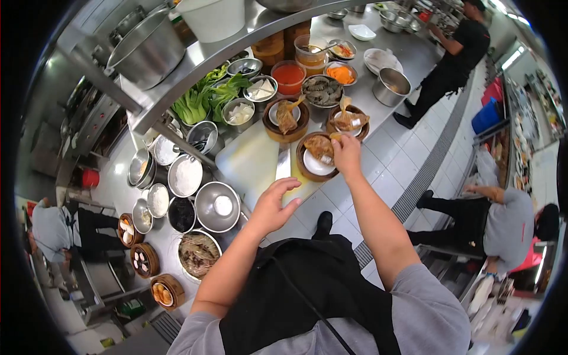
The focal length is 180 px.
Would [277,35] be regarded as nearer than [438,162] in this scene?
Yes

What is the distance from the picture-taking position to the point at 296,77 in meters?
0.692

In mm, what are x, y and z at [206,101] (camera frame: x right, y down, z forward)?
(-341, -291, 614)

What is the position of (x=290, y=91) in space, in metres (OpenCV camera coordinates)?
(-0.011, -0.352, 0.705)

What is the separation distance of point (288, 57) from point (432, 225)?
6.262 ft

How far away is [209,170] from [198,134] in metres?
0.151

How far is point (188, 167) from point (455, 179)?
2.533m

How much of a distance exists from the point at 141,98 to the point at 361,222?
1.947 ft

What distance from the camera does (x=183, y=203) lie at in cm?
56.6

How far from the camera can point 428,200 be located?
4.869ft

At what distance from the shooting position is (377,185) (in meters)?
1.563

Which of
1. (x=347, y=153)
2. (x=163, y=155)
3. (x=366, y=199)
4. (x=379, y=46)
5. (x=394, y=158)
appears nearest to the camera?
(x=366, y=199)

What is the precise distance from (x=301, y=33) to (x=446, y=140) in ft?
7.088

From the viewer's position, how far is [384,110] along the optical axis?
79.0 centimetres

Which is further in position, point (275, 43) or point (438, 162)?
point (438, 162)

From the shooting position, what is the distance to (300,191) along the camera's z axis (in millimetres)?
654

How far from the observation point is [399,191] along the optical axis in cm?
152.0

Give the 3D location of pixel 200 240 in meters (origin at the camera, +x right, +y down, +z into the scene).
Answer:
(-0.322, 0.226, 0.549)

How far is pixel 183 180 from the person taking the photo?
0.633 meters

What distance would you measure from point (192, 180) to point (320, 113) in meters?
0.595

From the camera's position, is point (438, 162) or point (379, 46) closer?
point (379, 46)

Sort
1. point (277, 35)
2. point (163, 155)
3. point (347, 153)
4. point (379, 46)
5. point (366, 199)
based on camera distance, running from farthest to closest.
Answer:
point (379, 46) > point (163, 155) > point (277, 35) > point (347, 153) > point (366, 199)

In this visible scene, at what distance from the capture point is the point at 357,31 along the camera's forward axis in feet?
2.554
